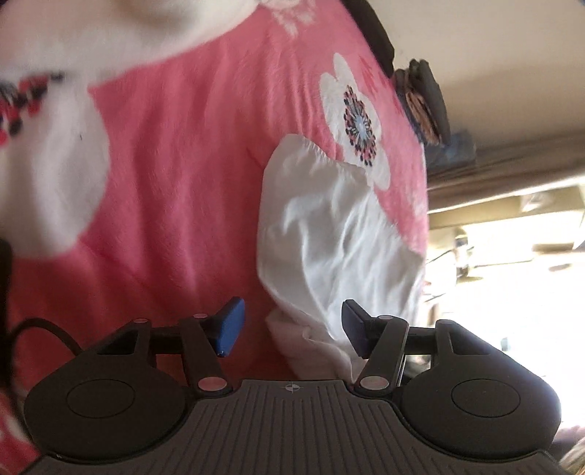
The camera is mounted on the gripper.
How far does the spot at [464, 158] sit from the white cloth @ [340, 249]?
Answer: 1713mm
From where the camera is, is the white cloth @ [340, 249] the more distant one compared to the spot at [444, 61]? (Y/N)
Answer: N
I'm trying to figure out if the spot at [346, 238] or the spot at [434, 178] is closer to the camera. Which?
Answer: The spot at [346, 238]
